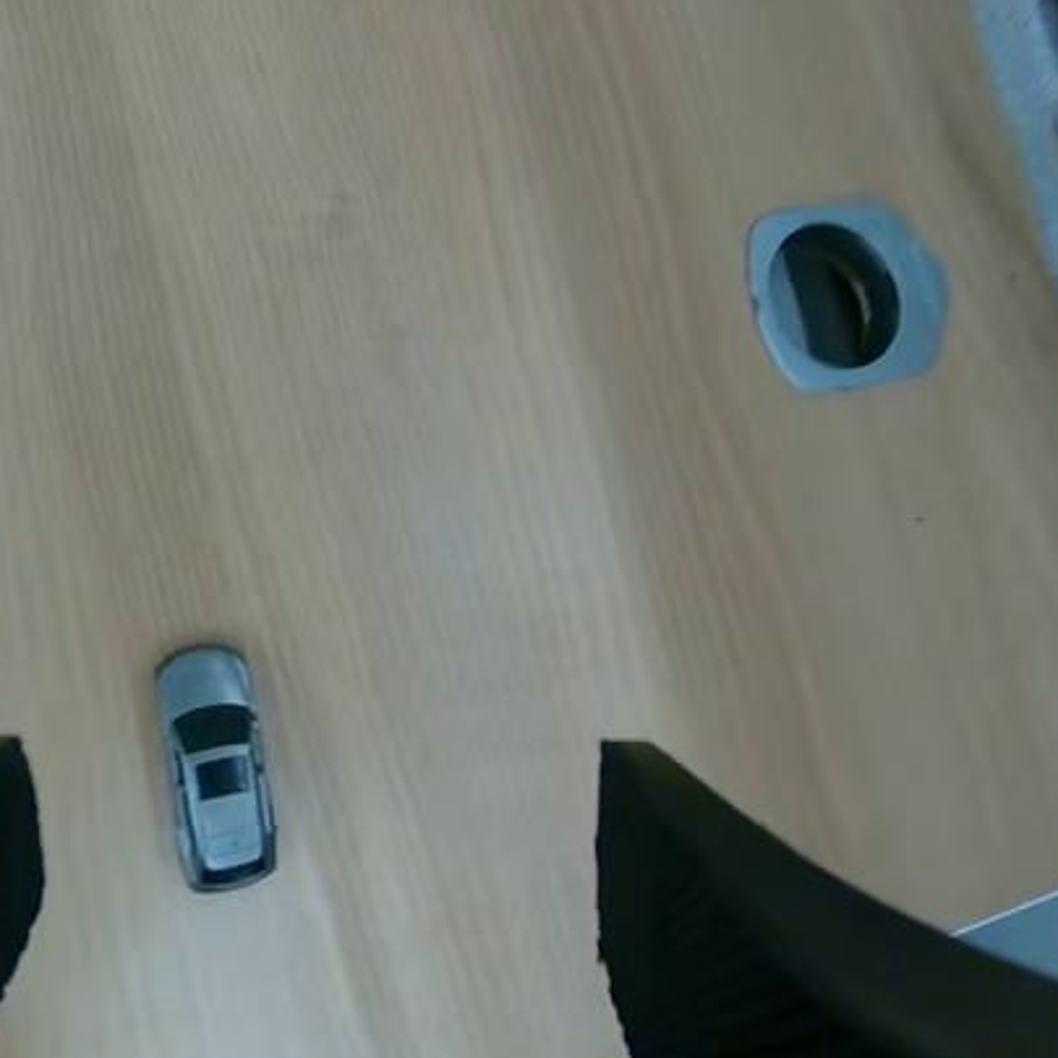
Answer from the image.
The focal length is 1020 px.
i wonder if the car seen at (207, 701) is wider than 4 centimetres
no

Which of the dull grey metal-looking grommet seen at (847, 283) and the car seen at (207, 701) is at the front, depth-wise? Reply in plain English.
For the dull grey metal-looking grommet seen at (847, 283) versus the car seen at (207, 701), closer to the camera is the car.

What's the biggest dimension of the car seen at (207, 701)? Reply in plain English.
The longest side of the car seen at (207, 701) is approximately 2.6 inches.

